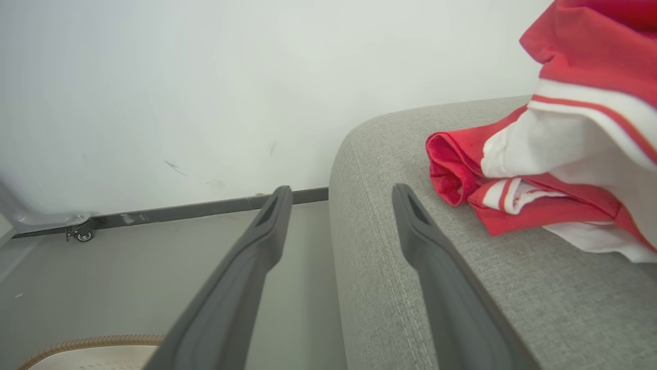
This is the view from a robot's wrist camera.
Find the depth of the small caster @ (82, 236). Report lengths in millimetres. 714 mm
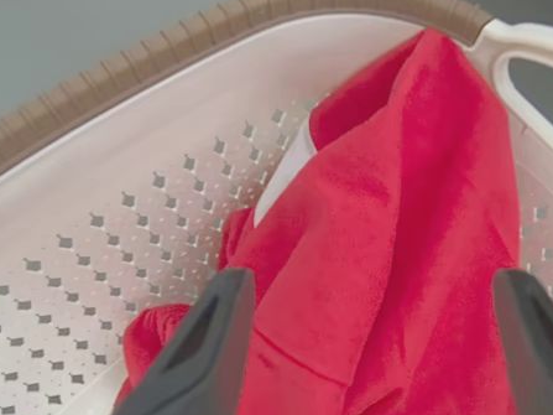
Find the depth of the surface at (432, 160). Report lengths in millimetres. 182 mm
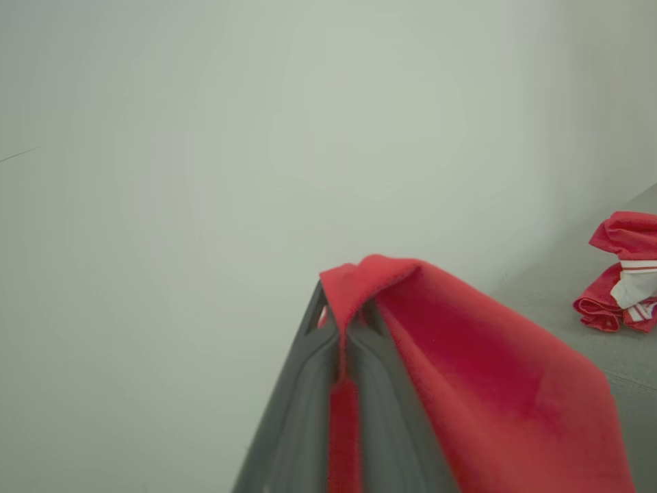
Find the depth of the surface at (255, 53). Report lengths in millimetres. 640 mm
